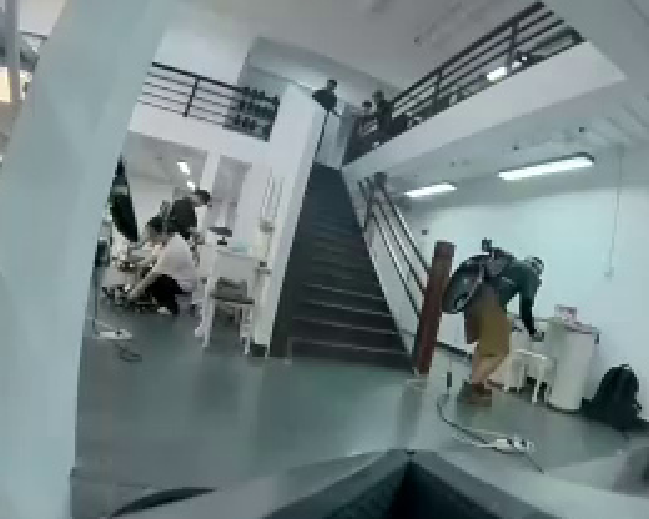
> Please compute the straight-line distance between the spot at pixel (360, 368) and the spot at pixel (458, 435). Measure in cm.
The distance is about 131.6 centimetres.
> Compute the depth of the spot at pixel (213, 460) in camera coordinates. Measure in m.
Depth: 1.256 metres.
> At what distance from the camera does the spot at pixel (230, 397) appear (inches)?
The spot at pixel (230, 397) sits about 75.2 inches away.
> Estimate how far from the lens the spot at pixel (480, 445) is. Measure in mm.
It's 1731 millimetres away.
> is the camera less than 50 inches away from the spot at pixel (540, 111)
No.
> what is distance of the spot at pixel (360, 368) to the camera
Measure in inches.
122.4 inches.
